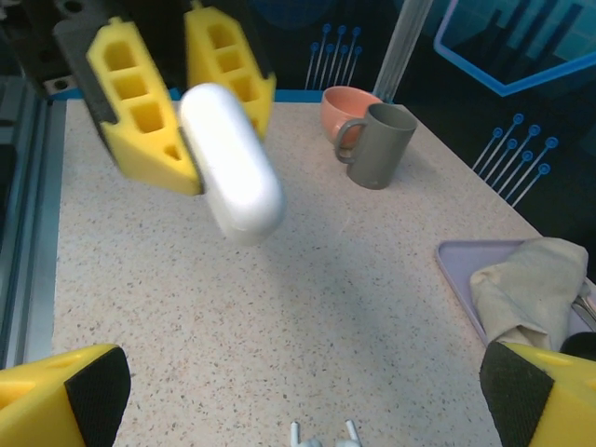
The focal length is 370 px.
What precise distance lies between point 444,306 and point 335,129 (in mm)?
319

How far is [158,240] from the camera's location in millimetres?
432

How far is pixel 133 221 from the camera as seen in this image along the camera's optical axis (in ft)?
1.46

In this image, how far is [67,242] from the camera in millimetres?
403

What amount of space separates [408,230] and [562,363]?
0.48 m

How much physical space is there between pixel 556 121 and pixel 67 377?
2.326 feet

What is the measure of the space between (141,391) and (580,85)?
0.70 m

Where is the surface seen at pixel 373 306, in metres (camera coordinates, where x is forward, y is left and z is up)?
(0.429, -0.088, -0.094)

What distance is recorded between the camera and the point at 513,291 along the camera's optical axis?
461mm

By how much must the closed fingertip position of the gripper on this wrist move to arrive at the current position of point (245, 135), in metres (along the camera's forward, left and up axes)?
(0.032, 0.020, 0.066)

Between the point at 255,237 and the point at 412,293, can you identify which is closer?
the point at 255,237

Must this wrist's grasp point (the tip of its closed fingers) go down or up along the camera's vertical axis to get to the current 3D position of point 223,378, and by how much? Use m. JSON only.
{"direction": "down", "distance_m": 0.105}

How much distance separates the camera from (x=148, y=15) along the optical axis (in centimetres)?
16.1

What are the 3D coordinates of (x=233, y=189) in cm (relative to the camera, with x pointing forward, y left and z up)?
(11.9, 2.1, 1.2)

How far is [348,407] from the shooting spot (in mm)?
340

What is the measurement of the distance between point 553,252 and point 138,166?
557 millimetres

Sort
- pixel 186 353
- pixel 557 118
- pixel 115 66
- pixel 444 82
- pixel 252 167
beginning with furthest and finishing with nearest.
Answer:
pixel 444 82 > pixel 557 118 > pixel 186 353 > pixel 115 66 > pixel 252 167

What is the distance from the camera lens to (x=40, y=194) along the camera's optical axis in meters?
0.45

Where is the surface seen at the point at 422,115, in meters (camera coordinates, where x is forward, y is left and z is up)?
(0.836, -0.283, 0.256)

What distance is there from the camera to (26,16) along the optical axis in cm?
14.8

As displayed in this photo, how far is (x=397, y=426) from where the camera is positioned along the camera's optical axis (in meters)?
0.34

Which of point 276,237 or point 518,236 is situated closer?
point 276,237

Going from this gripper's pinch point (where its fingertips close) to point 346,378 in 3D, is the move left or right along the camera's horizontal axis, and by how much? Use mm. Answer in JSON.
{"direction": "right", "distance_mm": 46}

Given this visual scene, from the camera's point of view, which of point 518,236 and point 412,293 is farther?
point 518,236

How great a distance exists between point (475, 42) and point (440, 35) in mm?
95

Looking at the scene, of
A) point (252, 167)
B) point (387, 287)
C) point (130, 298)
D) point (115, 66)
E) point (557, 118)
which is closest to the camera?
point (252, 167)

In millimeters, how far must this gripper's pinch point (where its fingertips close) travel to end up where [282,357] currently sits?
285
